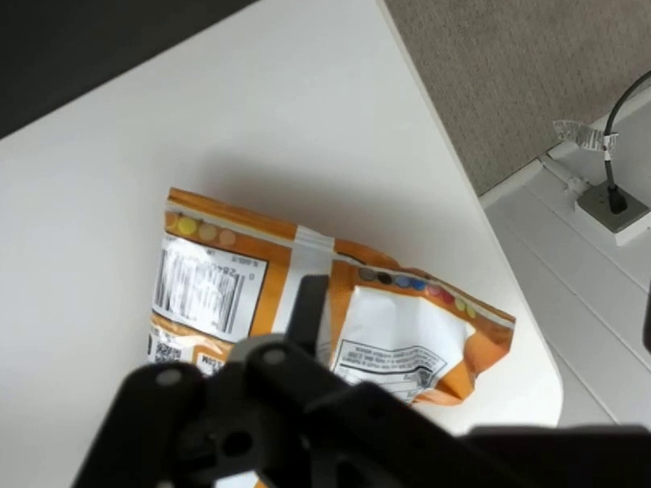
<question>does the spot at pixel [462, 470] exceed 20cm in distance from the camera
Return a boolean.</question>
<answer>false</answer>
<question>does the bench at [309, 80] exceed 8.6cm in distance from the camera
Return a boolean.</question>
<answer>true</answer>
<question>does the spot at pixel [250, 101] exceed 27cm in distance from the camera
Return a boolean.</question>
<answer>false</answer>
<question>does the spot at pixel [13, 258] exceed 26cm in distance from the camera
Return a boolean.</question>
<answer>false</answer>
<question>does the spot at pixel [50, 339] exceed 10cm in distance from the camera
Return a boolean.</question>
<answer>true</answer>
